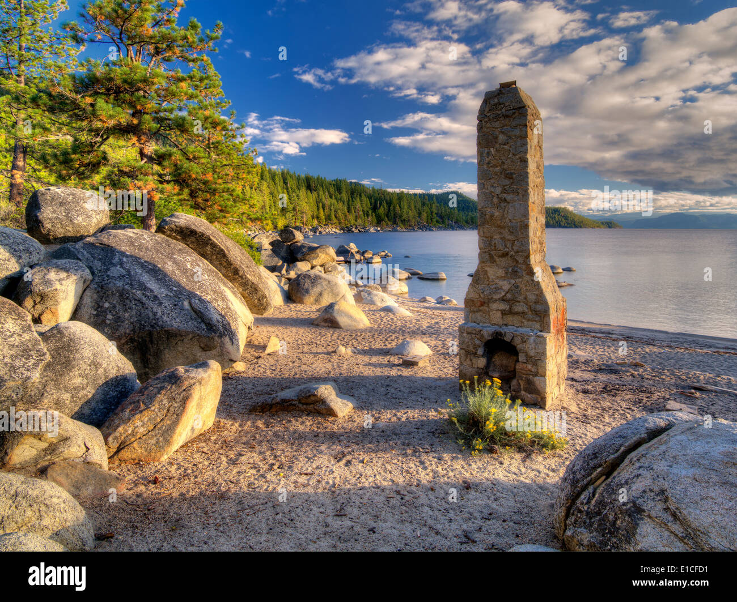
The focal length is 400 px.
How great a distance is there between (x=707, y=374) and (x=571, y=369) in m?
3.17

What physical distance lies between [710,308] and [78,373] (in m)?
29.4

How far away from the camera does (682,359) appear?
35.9 ft

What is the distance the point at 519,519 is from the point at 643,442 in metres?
1.59

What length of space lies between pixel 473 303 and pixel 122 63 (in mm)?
13488

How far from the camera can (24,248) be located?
7309 mm

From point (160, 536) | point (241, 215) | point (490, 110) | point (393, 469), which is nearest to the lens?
point (160, 536)

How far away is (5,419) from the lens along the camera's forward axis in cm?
487

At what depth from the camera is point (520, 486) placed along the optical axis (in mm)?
5000

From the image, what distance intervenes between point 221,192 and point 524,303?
11.4 m

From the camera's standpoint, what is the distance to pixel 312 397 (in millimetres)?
7031

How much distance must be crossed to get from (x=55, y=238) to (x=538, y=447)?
36.1 feet

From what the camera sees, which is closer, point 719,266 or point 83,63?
point 83,63

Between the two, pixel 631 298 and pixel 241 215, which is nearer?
pixel 241 215

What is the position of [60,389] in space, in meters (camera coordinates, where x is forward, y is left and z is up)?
(5.57, 4.34, -1.25)

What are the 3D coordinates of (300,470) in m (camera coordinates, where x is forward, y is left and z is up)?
(5.34, 0.91, -2.29)

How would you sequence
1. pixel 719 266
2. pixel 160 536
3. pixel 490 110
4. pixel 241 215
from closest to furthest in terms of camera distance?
pixel 160 536 → pixel 490 110 → pixel 241 215 → pixel 719 266

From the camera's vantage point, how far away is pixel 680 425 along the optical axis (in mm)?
3451

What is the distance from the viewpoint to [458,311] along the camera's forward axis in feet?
60.1

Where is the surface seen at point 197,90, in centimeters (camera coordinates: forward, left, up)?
(1410, 612, 752)

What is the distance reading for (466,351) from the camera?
7.79 meters

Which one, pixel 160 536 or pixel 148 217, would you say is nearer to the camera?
pixel 160 536

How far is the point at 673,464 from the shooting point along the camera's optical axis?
3006mm
